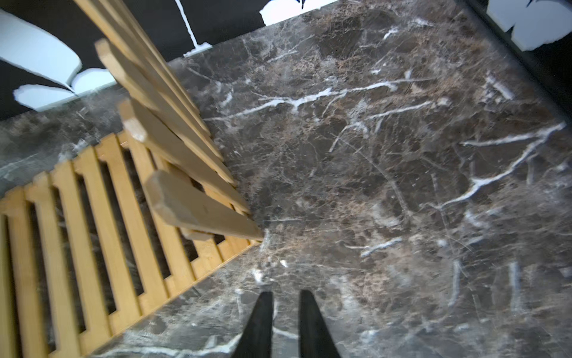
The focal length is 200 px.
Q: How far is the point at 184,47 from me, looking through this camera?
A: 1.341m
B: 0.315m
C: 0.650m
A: B
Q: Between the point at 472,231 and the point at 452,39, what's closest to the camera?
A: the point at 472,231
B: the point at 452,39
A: A
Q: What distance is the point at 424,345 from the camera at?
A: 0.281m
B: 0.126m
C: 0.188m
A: C
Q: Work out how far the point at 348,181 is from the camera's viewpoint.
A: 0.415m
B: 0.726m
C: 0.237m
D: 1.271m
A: C
